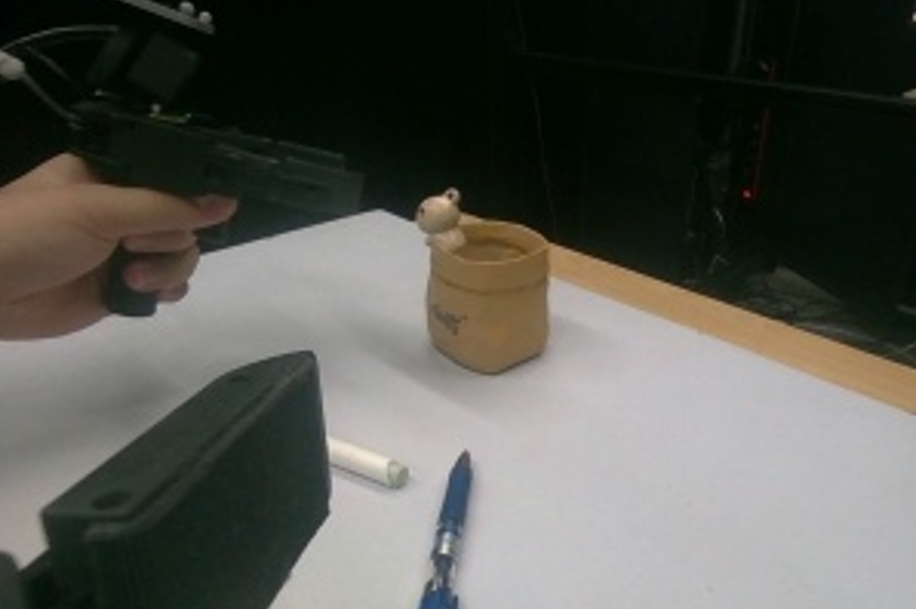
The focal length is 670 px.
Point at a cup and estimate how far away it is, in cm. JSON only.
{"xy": [484, 296], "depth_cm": 40.3}
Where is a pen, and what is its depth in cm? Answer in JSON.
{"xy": [434, 579], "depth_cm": 27.0}
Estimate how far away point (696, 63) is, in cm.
146.4
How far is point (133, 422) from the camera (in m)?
0.372
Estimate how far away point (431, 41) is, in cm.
131.9
